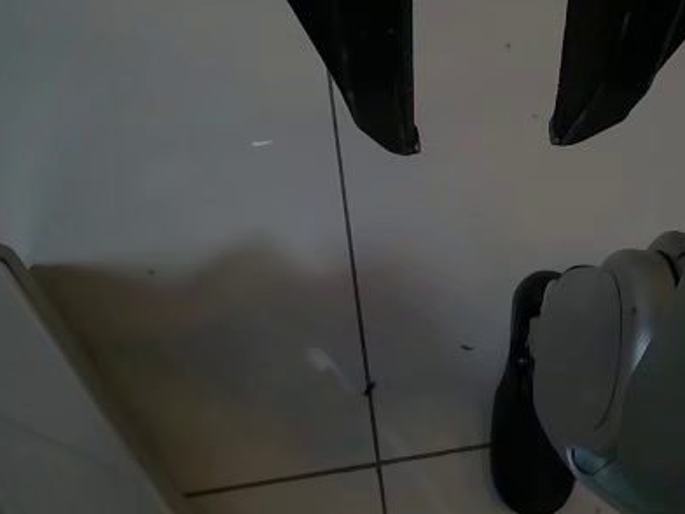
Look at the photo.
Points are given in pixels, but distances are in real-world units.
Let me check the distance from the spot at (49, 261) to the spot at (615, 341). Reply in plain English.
The spot at (49, 261) and the spot at (615, 341) are 54.9 centimeters apart.

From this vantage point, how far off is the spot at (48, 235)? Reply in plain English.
The distance between the lens and the spot at (48, 235) is 66.2 centimeters.

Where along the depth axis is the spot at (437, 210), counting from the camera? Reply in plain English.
The distance from the camera to the spot at (437, 210) comes out to 62.7 centimeters.

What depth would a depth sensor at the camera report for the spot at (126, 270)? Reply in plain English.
From where the picture was taken, the spot at (126, 270) is about 64.7 centimeters away.

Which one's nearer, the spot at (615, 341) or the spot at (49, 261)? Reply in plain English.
In the comparison between the spot at (615, 341) and the spot at (49, 261), the closer to the camera is the spot at (615, 341).

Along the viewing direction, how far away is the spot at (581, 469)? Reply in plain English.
The z-distance from the camera to the spot at (581, 469) is 26.4 centimeters.

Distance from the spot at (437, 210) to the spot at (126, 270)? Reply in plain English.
The Euclidean distance from the spot at (126, 270) to the spot at (437, 210) measures 28.4 centimeters.

